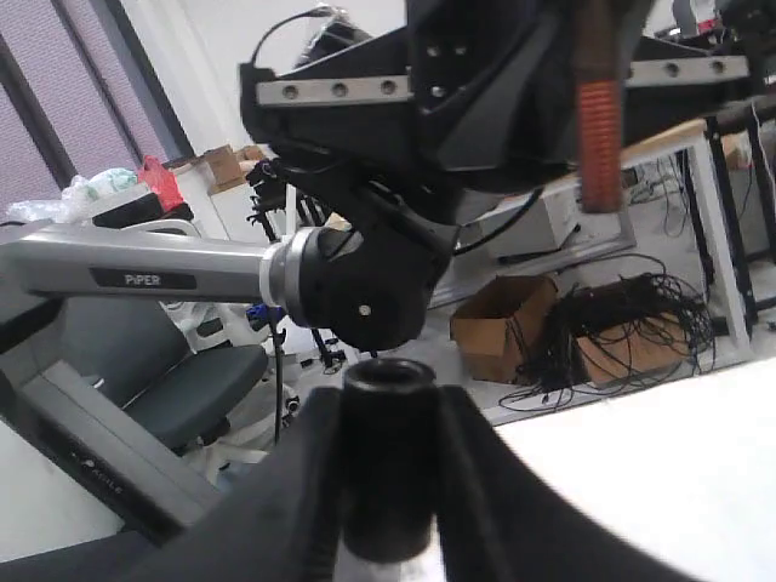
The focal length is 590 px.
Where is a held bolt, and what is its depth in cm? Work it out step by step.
Location: (599, 135)
Opposite edges: (577, 107), (621, 105)
Size in pixels = sqrt((621 - 577)^2 + (107 - 105)^2) = 44 px
True size ≈ 1.1 cm
Depth = focal length * true size / size in pixels = 590 * 1.1 / 44 = 14.8 cm
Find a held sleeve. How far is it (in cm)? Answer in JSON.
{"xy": [388, 380], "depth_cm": 10.7}
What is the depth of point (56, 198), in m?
3.24
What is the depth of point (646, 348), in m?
1.80
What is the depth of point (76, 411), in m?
0.41
